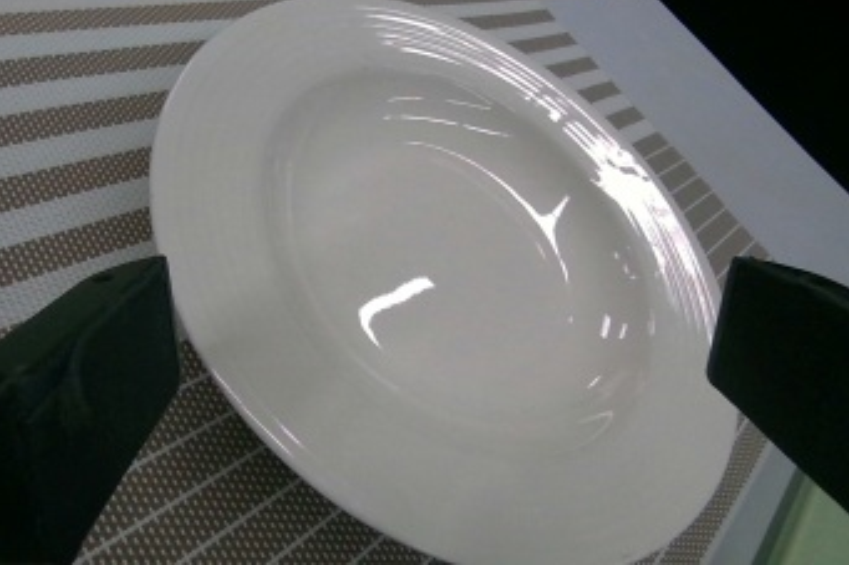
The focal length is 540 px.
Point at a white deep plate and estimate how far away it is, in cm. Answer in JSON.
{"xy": [446, 292], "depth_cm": 19.7}
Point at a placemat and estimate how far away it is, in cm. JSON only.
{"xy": [18, 80], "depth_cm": 17.4}
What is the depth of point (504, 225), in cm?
22.6
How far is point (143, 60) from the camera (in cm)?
20.0
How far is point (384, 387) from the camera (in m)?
0.154
